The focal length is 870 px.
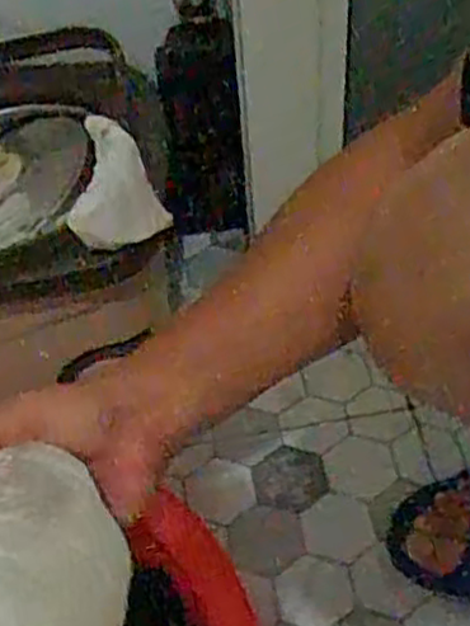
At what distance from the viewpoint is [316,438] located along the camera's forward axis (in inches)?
30.47

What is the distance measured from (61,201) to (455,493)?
1.257ft

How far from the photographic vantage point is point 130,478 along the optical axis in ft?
1.592

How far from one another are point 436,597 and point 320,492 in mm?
127

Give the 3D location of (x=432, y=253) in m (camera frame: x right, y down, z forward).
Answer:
(0.118, -0.036, 0.527)

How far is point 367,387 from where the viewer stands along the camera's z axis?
0.795 m

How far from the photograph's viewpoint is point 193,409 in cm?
50.2

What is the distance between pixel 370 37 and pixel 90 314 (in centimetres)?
29.2

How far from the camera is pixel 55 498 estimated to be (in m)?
0.431

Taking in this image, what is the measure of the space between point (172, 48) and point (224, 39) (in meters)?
0.046

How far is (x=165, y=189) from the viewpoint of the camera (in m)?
0.833

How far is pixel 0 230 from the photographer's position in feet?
2.200

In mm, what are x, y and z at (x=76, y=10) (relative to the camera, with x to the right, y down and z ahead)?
(-151, -288, 840)

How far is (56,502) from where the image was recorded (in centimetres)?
42.8

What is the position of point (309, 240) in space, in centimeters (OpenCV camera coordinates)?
(4.3, -4.2, 51.5)

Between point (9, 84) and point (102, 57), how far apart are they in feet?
0.276

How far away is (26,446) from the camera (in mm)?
457
